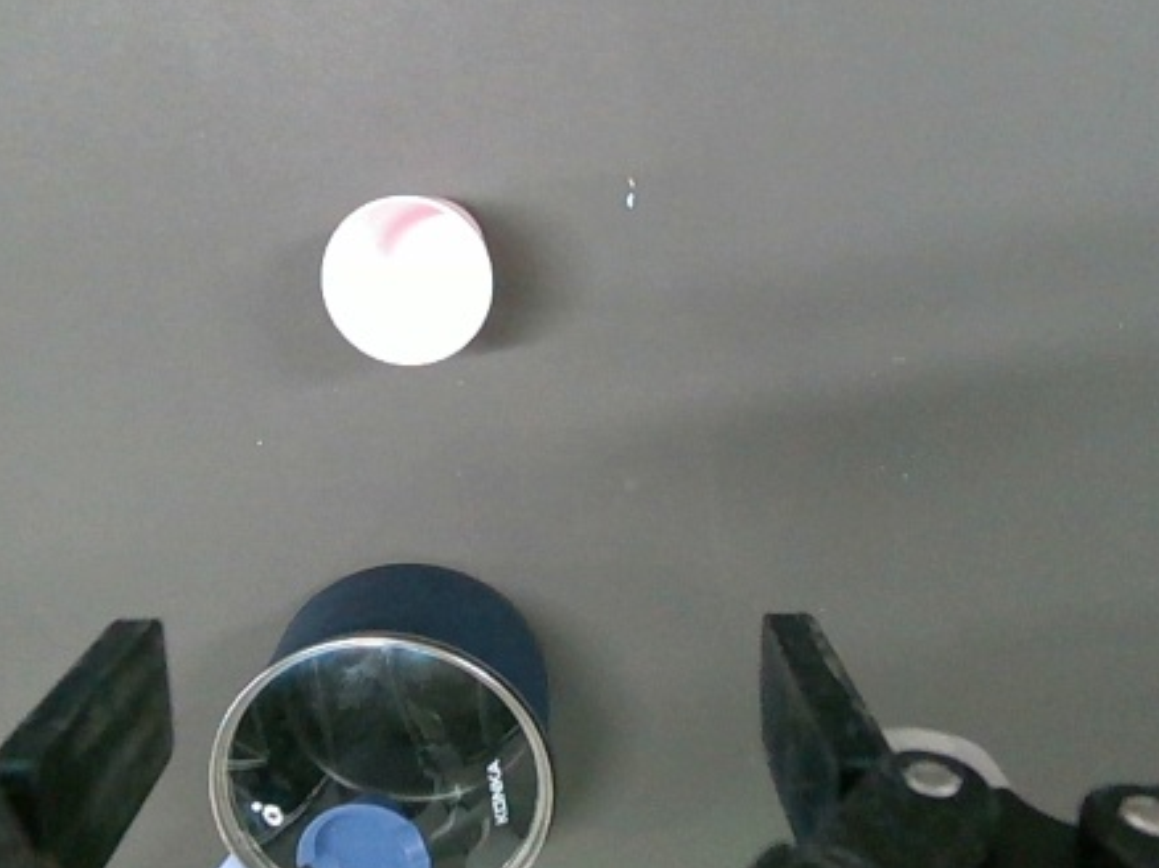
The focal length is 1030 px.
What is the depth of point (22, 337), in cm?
55.1
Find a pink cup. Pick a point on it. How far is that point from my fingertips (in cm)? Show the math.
Where the fingertips would meet: at (468, 684), depth ≈ 16.4 cm
Pink cup: at (406, 281), depth ≈ 46.8 cm
Ahead = object depth - fingertip depth = 46.8 - 16.4 = 30.4 cm
Right of the fingertips ≈ -4.7 cm
Down from the fingertips ≈ -6.9 cm
Total distance = √(ahead² + right² + down²) = √(30.4² + (-4.7)² + (-6.9)²) = 31.5 cm
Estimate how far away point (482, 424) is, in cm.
55.2
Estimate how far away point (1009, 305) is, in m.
0.526
